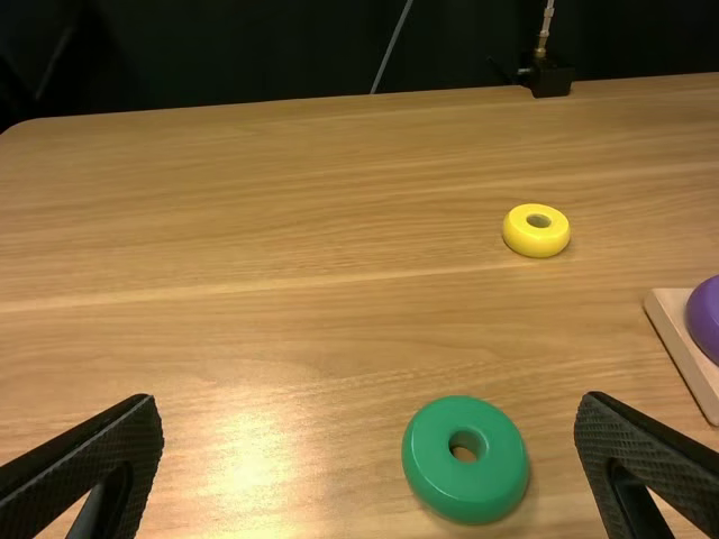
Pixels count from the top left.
**Question:** Along the camera's optical axis, how much farther is point (128, 254) than point (245, 387)? A rough figure will do. Don't use digits.
**Answer:** Ninety-six millimetres

**Question:** distance camera point (243, 80)
A rough figure will do. Don't use digits.
**Answer:** Six hundred thirteen millimetres

**Question:** Along the viewing direction, how far away is point (579, 505)? A rough figure will do. Don't use digits.
**Answer:** One hundred ninety-five millimetres

**Question:** Report the point-to-point distance between point (393, 468) and point (128, 254). A rough figure will do. Don't use digits.
**Answer:** Two hundred sixty-four millimetres

**Question:** If I'm looking through this camera, how far away is point (658, 225)? A rough figure will do. Don't use digits.
**Answer:** Three hundred forty-six millimetres

**Question:** Estimate the camera's range to point (393, 468). A rough figure will do. Don't use digits.
**Answer:** Two hundred eleven millimetres

**Question:** So how far away from us is point (162, 163) in this picture? A rough figure will do. Don't use digits.
**Answer:** Four hundred fifty-eight millimetres

**Question:** How much distance lies between point (658, 225) and point (243, 80), point to point? A rough figure will do. Don't use digits.
**Answer:** Five hundred thirty-five millimetres

